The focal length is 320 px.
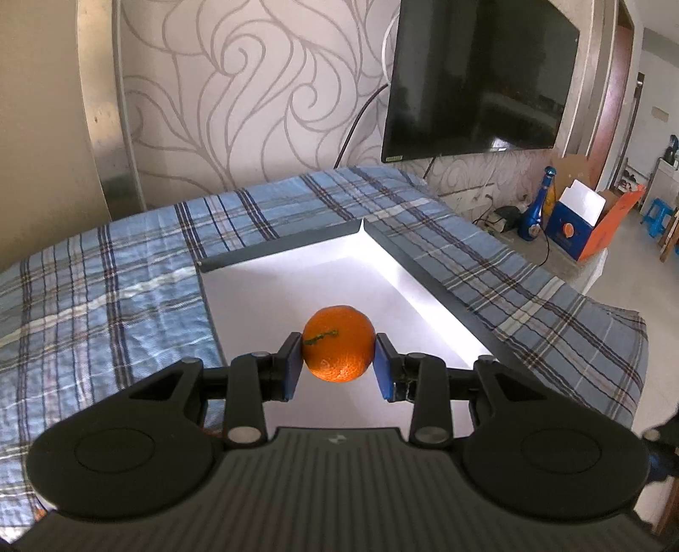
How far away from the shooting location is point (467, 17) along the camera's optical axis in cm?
46.4

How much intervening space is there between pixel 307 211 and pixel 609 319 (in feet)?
1.332

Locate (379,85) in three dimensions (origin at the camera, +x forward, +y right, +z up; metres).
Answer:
(0.576, 0.084, 0.375)

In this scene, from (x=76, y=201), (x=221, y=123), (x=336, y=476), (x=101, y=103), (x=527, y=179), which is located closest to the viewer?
(x=336, y=476)

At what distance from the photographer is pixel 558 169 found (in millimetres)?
1073

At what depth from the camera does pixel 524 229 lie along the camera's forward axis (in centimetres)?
108.7

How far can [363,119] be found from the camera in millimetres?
605

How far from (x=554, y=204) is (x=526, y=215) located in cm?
18.5

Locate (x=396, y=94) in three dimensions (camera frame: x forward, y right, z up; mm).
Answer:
(512, 105, 314)

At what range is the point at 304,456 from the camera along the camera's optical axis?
5.3cm

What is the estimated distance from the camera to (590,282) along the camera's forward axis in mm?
1167

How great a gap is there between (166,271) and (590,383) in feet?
1.431

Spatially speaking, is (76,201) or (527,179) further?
(527,179)

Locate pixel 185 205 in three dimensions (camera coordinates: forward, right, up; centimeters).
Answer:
(36.6, -19.4, 7.8)

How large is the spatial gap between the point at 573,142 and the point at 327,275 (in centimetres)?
176.8

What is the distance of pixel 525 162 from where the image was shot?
110.4 cm

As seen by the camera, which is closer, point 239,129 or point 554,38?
point 239,129

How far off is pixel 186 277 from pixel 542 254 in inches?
46.33

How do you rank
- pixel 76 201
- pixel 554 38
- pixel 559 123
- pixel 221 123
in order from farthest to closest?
pixel 559 123, pixel 554 38, pixel 221 123, pixel 76 201

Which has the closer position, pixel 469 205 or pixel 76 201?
pixel 76 201

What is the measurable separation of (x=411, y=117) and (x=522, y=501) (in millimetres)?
632

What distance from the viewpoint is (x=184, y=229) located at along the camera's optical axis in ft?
1.135

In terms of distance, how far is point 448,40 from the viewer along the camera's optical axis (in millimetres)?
485
